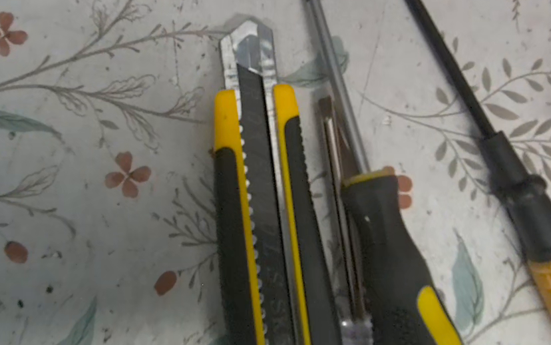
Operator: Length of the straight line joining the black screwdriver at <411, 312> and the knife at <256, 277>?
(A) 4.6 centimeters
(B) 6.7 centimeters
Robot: A
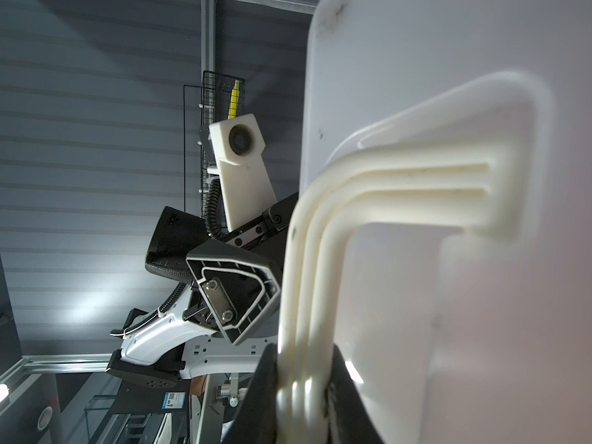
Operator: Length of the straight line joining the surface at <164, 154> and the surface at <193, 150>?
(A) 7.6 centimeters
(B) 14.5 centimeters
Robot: A
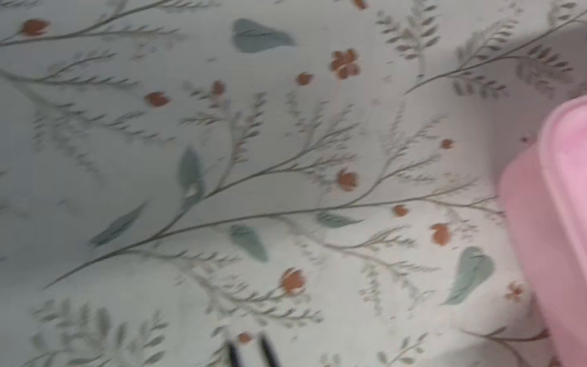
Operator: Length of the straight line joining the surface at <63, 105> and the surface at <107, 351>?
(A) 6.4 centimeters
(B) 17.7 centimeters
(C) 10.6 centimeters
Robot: C
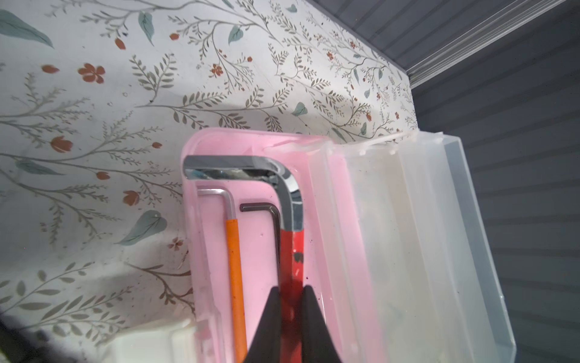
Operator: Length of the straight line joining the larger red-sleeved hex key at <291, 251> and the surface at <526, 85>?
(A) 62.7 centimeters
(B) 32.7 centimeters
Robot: A
